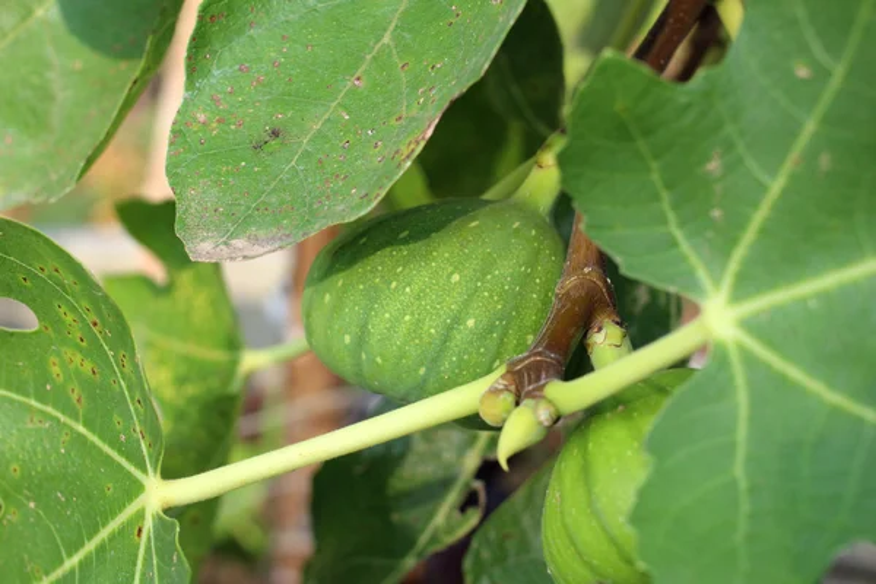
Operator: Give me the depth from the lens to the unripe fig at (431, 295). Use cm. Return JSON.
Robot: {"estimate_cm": 23.4}
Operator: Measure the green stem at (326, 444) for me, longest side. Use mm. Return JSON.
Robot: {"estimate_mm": 53}
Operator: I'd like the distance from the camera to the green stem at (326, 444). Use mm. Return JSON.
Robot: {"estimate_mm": 208}
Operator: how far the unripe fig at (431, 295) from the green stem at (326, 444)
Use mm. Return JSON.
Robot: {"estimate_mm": 36}
